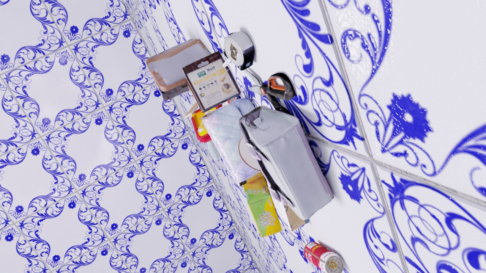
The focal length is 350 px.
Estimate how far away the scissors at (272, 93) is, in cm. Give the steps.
Edge pixels: (248, 89), (294, 89)
Actual size across the line of sight ≈ 9.3 cm
Size in pixels = 294 − 248 = 46 px
Depth = focal length × actual size / size in pixels = 350 × 9.3 / 46 = 70.8 cm
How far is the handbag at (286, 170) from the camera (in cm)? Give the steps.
Edge pixels: (258, 106), (312, 215)
Actual size across the line of sight ≈ 23.8 cm
Size in pixels = √((312 − 258)² + (215 − 106)²) = 122 px
Depth = focal length × actual size / size in pixels = 350 × 23.8 / 122 = 68.3 cm
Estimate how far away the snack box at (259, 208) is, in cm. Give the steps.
Edge pixels: (251, 177), (271, 234)
Actual size across the line of sight ≈ 18.9 cm
Size in pixels = √((271 − 251)² + (234 − 177)²) = 60 px
Depth = focal length × actual size / size in pixels = 350 × 18.9 / 60 = 110.2 cm
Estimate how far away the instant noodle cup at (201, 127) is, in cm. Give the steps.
Edge pixels: (217, 106), (206, 142)
Actual size across the line of sight ≈ 12.4 cm
Size in pixels = √((217 − 206)² + (142 − 106)²) = 38 px
Depth = focal length × actual size / size in pixels = 350 × 12.4 / 38 = 114.2 cm
